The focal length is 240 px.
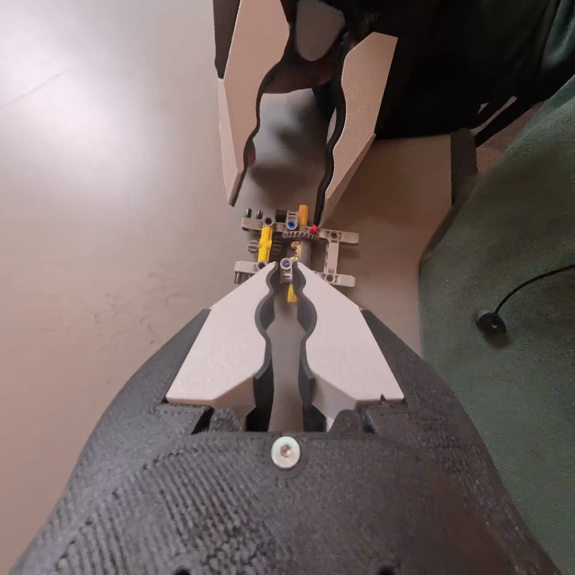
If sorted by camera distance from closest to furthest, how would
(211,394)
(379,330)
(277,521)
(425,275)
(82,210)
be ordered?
(277,521) → (211,394) → (379,330) → (82,210) → (425,275)

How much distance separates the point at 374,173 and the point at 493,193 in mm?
92

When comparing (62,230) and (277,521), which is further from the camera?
(62,230)

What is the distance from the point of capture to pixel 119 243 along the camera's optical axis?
0.534ft

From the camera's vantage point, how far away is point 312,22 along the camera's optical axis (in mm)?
133

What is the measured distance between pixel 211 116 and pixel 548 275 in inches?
10.35

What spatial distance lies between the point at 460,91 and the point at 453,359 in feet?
0.80

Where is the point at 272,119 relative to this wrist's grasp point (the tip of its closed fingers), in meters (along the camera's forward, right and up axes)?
(0.055, -0.013, 0.130)

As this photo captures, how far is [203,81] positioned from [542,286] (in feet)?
0.95

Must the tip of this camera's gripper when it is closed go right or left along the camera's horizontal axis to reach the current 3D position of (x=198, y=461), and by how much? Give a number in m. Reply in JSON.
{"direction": "left", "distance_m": 0.018}

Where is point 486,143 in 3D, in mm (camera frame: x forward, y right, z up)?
(1268, 1048, 757)

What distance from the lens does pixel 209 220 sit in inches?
7.08

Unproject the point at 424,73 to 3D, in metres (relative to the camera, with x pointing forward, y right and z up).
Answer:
(0.212, 0.120, 0.188)

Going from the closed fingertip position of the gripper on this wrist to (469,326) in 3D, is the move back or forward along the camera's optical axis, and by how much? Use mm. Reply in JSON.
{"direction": "forward", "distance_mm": 24}

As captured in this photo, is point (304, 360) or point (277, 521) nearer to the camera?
point (277, 521)

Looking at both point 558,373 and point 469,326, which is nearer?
point 558,373

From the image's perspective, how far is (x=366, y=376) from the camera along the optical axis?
0.07m

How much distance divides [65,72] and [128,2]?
85mm

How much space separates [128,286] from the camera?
16.0cm

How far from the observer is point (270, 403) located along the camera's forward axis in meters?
0.17

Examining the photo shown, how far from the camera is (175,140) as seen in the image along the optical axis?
0.605 ft

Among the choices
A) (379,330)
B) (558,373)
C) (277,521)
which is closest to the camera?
(277,521)

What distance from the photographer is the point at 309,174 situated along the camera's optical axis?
206mm

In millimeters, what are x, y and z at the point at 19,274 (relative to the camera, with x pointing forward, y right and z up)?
(147, -163, 8)

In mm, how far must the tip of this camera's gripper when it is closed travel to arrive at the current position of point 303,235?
28

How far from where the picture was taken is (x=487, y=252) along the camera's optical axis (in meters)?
0.17

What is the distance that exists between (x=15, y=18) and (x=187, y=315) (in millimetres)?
247
